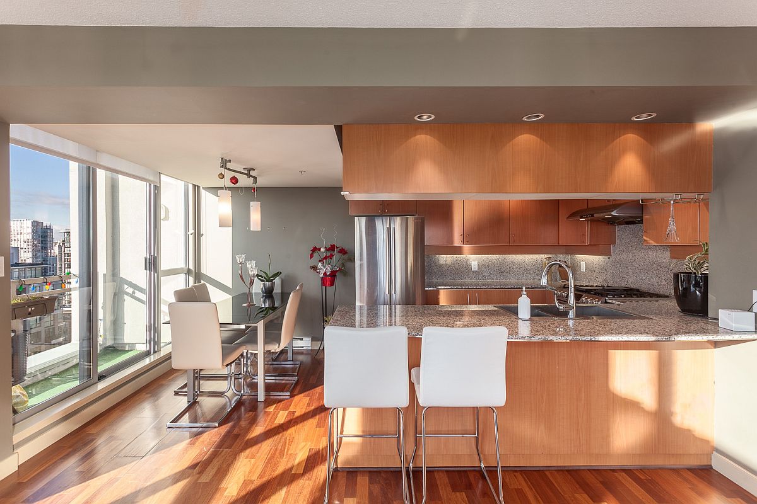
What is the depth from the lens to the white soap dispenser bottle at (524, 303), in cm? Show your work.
Edge pixels: (524, 287), (524, 320)
Real size across the line of sight ≈ 22.3 cm
Apparent size = 320 - 287 = 33 px
Focal length ≈ 440 px
Distance = focal length * real size / apparent size = 440 * 22.3 / 33 = 297.3 cm
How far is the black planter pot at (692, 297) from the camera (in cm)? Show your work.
Edge pixels: (690, 272), (690, 314)
Real size across the line of sight ≈ 29.3 cm
Apparent size = 314 - 272 = 42 px
Distance = focal length * real size / apparent size = 440 * 29.3 / 42 = 307.0 cm
